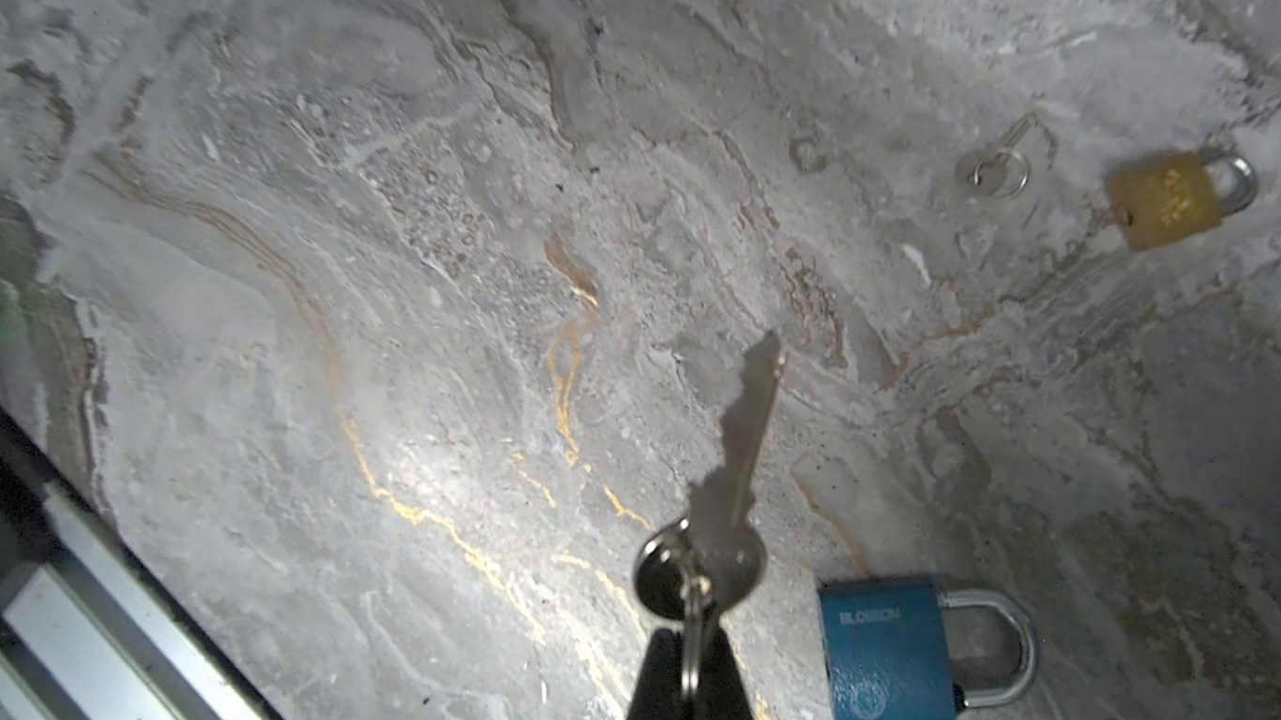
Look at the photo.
(1) Would a line sliding down from the top of the photo reach the blue padlock at column 890, row 654 before the key at column 745, row 440?
Solution: no
(2) Printing this photo line by line beginning at the top, would the key at column 745, row 440 start printing earlier than the blue padlock at column 890, row 654?
Solution: yes
(3) From the camera's view, which way should the blue padlock at column 890, row 654 be slid if it is meant to get closer to the brass padlock at column 1166, row 200 sideways: left or right?
Solution: right
(4) In a Ken Burns effect going from the key at column 745, row 440 to the brass padlock at column 1166, row 200, does the view drift right or left?
Solution: right
(5) Which side of the image, left or right, is nearer to the blue padlock at column 890, row 654?
Solution: right
